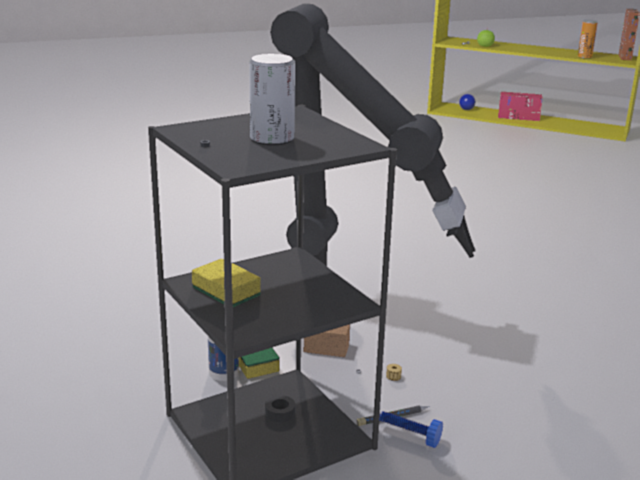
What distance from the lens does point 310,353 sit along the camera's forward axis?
1.740m

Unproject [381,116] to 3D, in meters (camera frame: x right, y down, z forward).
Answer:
(0.121, -0.242, 1.652)

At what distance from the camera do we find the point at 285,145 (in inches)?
48.96

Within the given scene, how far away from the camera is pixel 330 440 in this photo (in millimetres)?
1462

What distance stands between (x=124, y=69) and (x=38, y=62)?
444mm

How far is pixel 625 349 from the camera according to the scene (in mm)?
1782

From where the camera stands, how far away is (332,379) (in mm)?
1655

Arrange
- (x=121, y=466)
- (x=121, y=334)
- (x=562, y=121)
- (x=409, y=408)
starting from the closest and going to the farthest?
(x=121, y=466) → (x=409, y=408) → (x=121, y=334) → (x=562, y=121)

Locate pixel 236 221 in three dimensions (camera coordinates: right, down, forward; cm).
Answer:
(-23.3, -5.2, 235.2)

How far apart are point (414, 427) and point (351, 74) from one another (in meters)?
0.686

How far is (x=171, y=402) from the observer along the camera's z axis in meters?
1.525

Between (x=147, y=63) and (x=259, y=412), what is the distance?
2884mm

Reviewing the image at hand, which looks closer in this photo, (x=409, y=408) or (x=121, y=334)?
(x=409, y=408)

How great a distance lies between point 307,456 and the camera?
4.665 feet

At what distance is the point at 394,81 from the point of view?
3855 mm

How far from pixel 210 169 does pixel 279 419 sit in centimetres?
55.6

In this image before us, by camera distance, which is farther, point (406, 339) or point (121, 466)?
point (406, 339)
